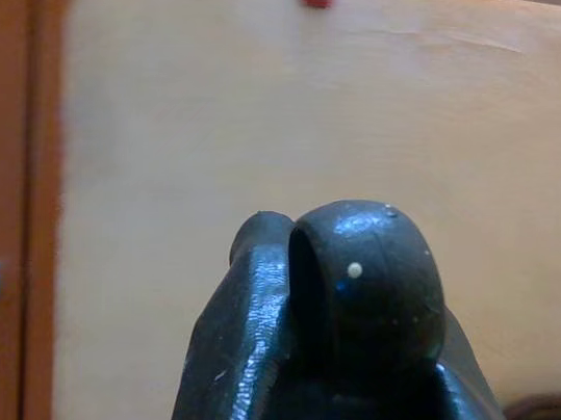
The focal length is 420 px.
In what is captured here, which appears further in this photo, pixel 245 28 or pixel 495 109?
pixel 495 109

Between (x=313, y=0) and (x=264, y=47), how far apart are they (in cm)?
7.7

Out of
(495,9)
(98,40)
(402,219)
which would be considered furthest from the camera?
(495,9)

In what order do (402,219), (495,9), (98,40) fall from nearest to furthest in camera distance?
(402,219) < (98,40) < (495,9)

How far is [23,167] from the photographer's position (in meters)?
0.441

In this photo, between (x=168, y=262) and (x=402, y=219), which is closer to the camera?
(x=402, y=219)

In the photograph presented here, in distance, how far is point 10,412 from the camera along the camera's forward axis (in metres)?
0.488

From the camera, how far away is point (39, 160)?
17.41 inches

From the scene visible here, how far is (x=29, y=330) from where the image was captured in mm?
471

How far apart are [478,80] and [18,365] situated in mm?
634

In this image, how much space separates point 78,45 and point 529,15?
0.525 metres

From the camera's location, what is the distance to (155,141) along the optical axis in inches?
17.83

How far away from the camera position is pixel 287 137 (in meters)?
0.469

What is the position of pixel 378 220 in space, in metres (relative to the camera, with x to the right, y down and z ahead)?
(0.014, 0.002, 0.061)

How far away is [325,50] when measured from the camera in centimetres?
46.9

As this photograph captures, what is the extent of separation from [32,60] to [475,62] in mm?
497

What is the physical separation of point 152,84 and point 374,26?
0.258m

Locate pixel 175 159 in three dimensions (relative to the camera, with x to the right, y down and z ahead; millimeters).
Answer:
(-113, -55, 456)

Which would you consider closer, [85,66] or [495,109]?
[85,66]

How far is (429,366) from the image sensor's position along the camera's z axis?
2.31 inches

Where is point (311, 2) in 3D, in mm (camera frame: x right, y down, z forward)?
(35, -231, 462)

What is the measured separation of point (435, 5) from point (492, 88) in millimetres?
123

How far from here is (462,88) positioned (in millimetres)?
505
